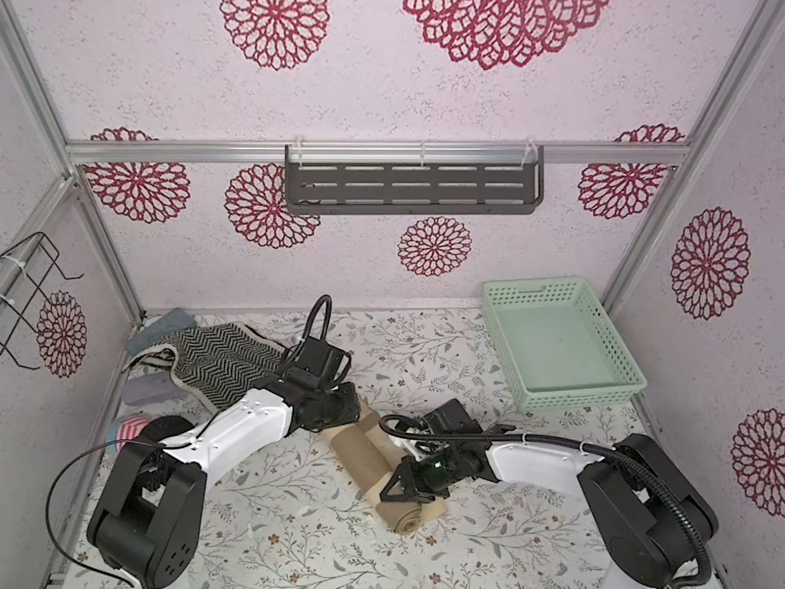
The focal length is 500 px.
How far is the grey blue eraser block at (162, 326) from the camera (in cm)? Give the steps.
Physical span ≈ 14.6 cm
Opposite edges: (133, 339), (192, 313)
Span in the image = √((192 - 133)² + (339 - 313)²) = 64 px
Distance = focal length × physical span / span in the image = 500 × 14.6 / 64 = 114.1 cm
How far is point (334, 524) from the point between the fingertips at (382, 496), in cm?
10.2
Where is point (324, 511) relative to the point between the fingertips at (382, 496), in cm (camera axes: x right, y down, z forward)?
-10.5, 3.6, 2.7
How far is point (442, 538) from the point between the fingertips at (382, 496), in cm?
13.1
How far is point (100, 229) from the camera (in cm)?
106.2
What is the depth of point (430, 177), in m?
0.952
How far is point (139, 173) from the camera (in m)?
0.993
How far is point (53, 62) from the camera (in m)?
0.834
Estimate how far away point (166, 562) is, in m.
0.477
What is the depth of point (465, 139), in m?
0.948
